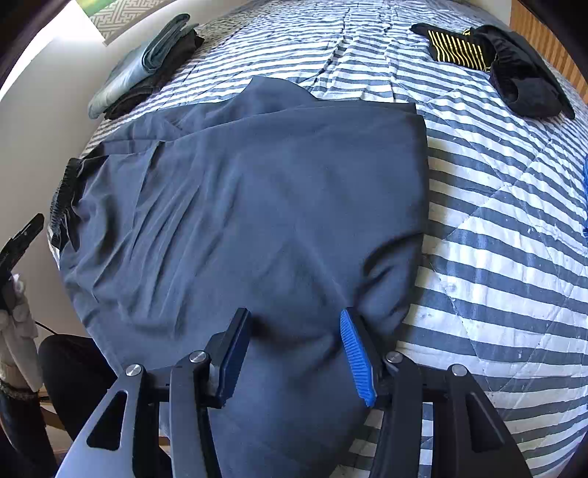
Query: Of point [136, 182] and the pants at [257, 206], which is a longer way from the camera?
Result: Point [136, 182]
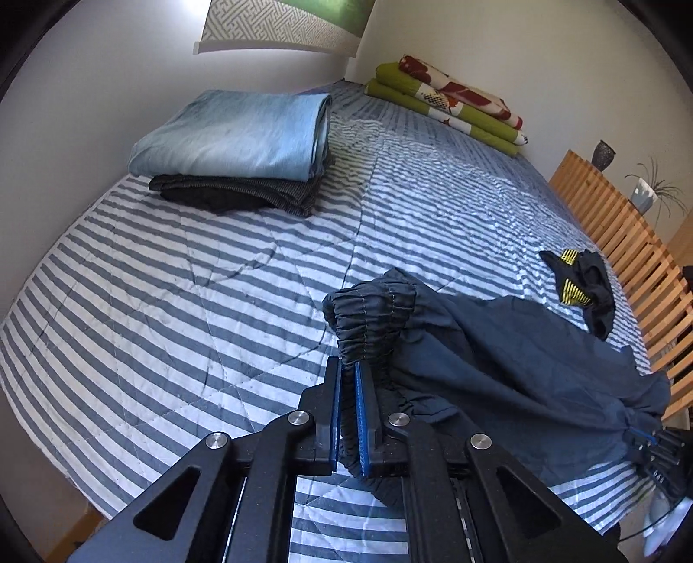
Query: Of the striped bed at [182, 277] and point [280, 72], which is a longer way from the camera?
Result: Point [280, 72]
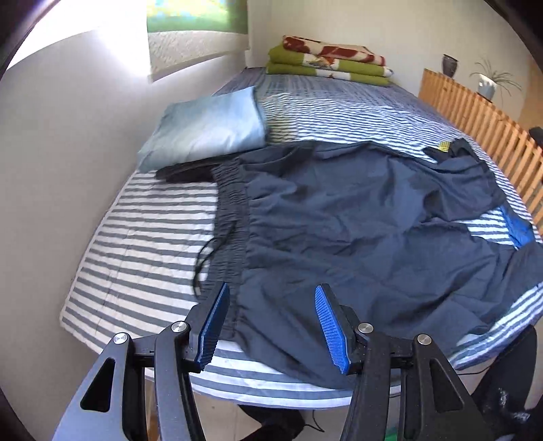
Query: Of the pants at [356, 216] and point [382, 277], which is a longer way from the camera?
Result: The pants at [356, 216]
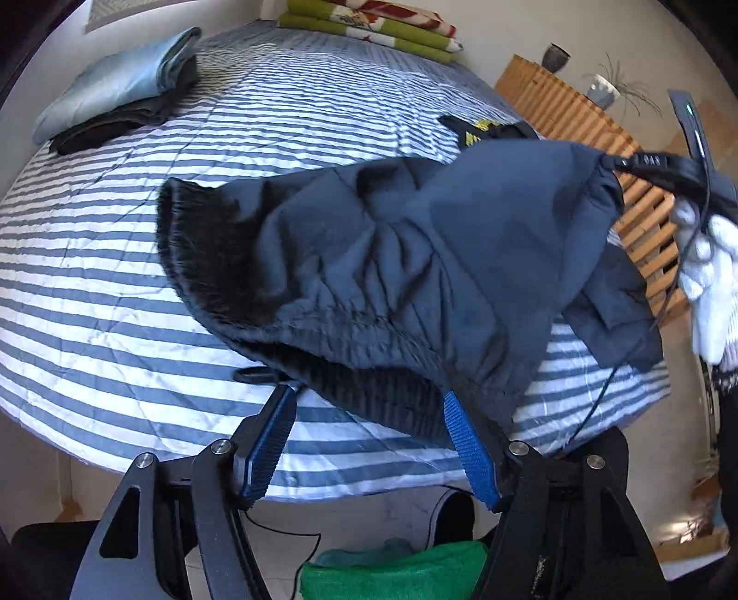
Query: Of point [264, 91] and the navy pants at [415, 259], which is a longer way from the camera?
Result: Point [264, 91]
